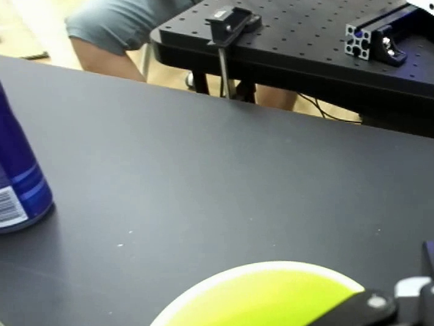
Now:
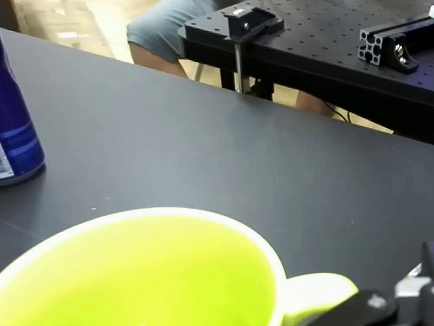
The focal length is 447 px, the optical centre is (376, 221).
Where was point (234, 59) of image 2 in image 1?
[219, 63]
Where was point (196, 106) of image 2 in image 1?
[191, 119]
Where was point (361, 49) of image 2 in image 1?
[347, 44]
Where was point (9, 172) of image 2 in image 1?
[23, 217]
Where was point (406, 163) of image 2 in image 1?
[414, 161]
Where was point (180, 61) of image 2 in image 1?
[128, 53]
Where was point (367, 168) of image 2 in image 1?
[377, 170]
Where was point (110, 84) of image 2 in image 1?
[93, 102]
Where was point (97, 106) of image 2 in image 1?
[87, 129]
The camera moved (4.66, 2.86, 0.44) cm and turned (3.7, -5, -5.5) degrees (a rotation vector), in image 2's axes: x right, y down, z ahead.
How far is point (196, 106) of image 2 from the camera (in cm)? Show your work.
Match in image 1: (191, 119)
Lens distortion: small
Without the rotation = (191, 119) rotated by (-3.7, 5, 5.5) degrees = (246, 137)
Disparity in x = 246 - 196 = 50 px
Pixels from centre = 246 - 376 = -130 px
Depth = (focal length * move right - pixels from centre * move ahead) / disparity = (447 * 4.66 - (-130) * 0.44) / 50 = (2083.02 - (-57.2)) / 50 = 2140.22 / 50 = 42.8 cm
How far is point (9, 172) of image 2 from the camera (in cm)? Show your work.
Match in image 1: (23, 217)
Lens distortion: small
Without the rotation = (23, 217) rotated by (-3.7, 5, 5.5) degrees = (83, 215)
Disparity in x = 83 - 9 = 74 px
Pixels from centre = 83 - 376 = -293 px
Depth = (focal length * move right - pixels from centre * move ahead) / disparity = (447 * 4.66 - (-293) * 0.44) / 74 = (2083.02 - (-128.92)) / 74 = 2211.94 / 74 = 29.9 cm
